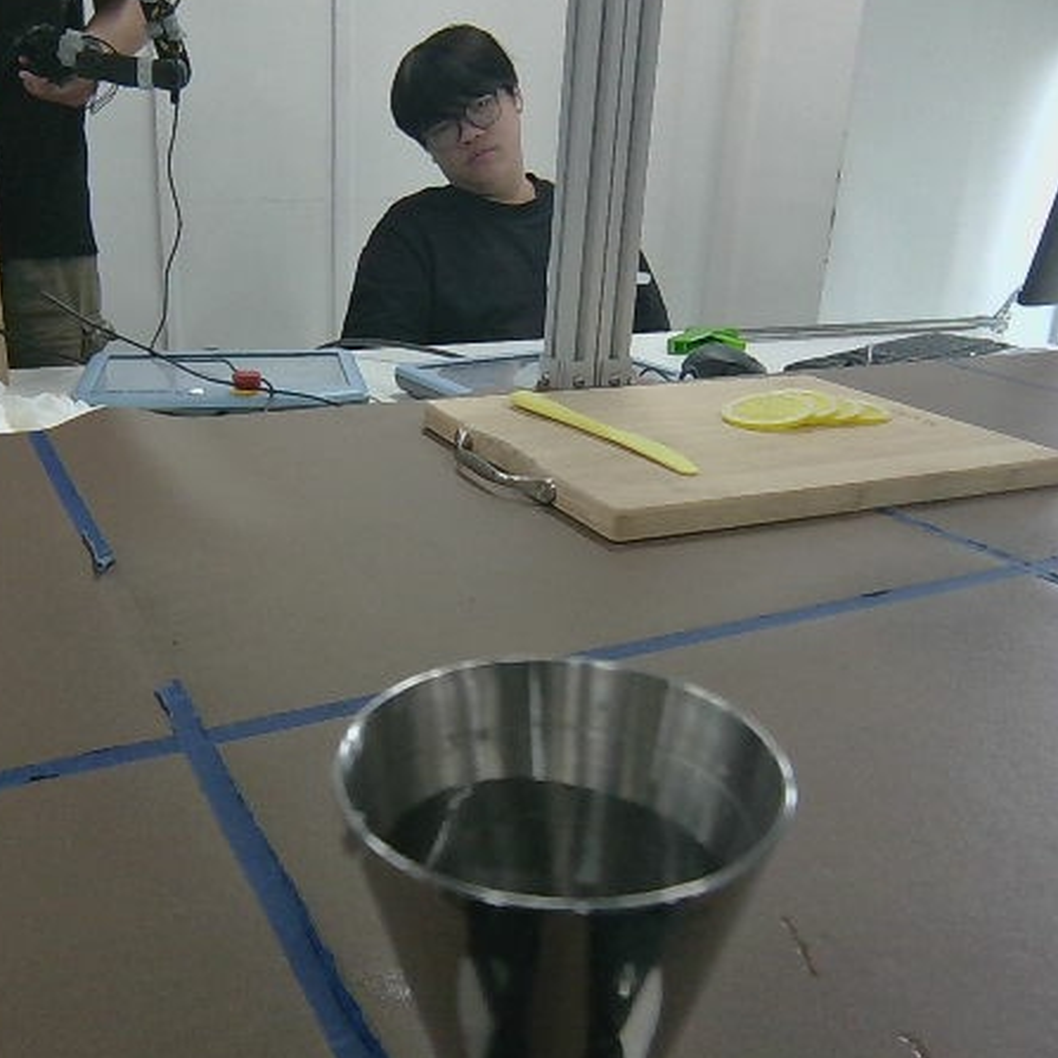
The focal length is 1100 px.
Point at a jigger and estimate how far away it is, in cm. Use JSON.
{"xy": [564, 822], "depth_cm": 20.3}
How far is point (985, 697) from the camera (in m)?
0.405
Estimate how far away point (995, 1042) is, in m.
0.248
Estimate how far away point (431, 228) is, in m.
1.795
